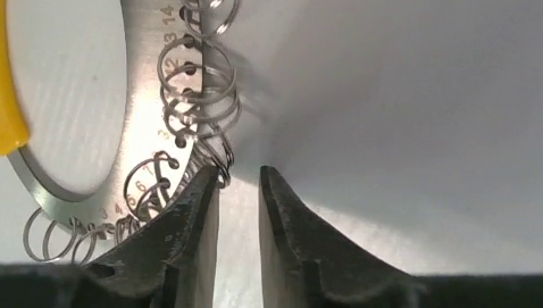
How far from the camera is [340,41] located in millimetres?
134

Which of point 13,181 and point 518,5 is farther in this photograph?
point 13,181

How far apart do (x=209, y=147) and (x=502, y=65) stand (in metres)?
0.086

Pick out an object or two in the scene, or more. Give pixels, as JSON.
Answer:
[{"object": "keyring", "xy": [147, 42]}]

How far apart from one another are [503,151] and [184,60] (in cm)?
9.4

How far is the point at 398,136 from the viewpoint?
0.138 m

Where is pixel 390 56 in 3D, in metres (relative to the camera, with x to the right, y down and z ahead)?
(0.032, -0.026, 0.131)

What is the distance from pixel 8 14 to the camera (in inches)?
6.33

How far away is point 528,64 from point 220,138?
87 millimetres

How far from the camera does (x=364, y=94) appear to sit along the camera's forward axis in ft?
0.449

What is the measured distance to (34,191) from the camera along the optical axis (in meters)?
0.183

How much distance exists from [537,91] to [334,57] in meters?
0.052

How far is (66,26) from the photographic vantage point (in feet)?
0.512

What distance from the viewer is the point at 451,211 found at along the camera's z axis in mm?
142

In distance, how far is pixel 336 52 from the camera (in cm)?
13.5

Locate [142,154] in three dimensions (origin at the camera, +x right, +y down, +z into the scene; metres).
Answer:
(-0.044, 0.000, 0.164)

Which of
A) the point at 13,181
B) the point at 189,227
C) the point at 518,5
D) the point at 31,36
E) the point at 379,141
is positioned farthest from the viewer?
the point at 13,181

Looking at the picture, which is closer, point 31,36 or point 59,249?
point 31,36
